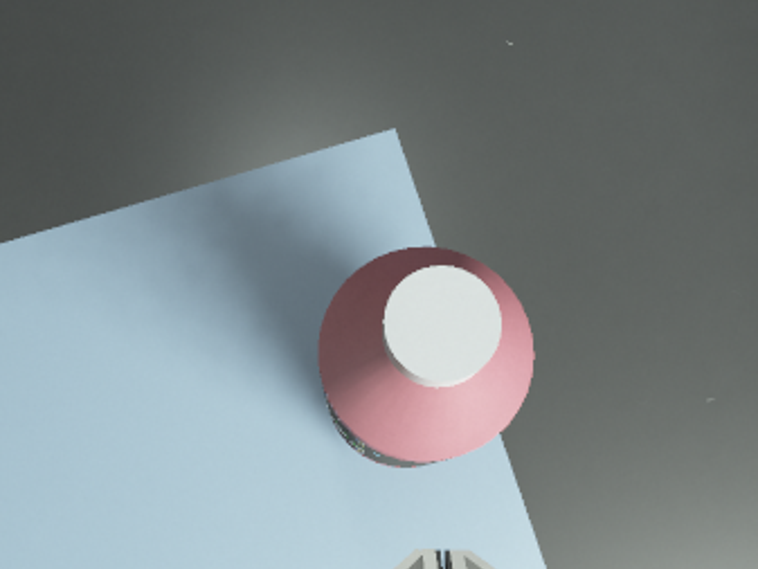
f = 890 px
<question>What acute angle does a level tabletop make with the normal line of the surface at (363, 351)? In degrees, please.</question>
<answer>33°</answer>
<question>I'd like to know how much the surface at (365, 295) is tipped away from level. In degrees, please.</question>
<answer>57°</answer>
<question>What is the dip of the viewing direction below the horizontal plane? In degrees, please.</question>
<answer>77°</answer>
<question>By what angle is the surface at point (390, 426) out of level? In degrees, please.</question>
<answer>57°</answer>
